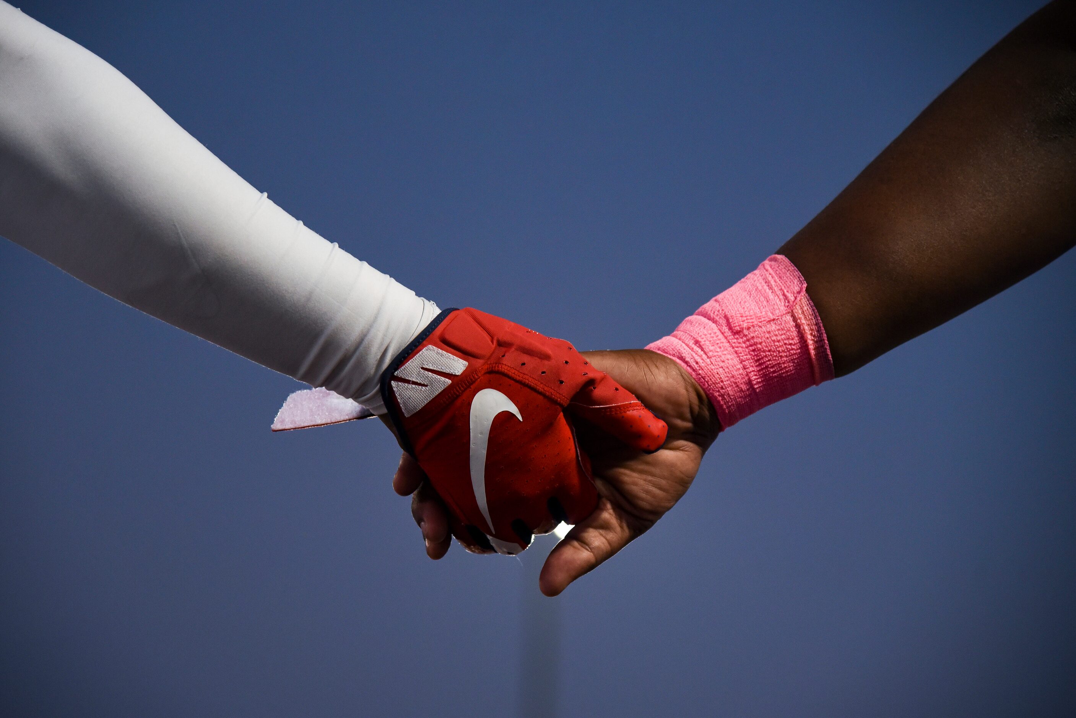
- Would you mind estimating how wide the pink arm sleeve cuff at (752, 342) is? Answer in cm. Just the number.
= 7
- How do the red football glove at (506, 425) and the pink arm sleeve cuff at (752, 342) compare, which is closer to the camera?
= red football glove
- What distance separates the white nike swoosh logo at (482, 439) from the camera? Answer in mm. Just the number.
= 391
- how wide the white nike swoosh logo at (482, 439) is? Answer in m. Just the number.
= 0.03
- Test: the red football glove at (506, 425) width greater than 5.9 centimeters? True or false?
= true
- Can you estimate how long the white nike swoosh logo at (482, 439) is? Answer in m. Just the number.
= 0.07
